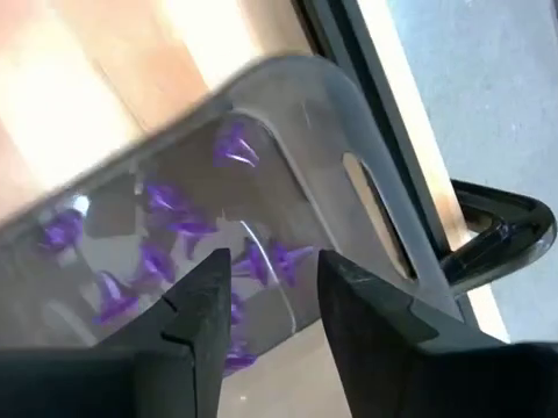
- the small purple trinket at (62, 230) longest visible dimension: 23 millimetres
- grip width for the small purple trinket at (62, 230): 15 millimetres
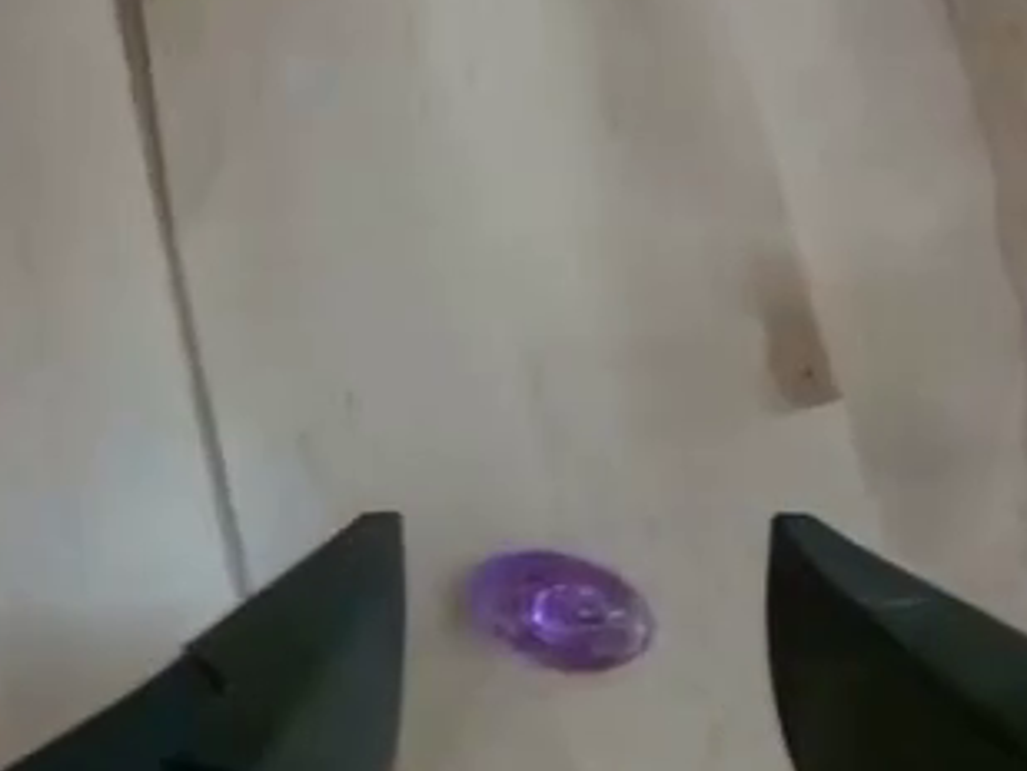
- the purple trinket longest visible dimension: 24 millimetres
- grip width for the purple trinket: 15 millimetres
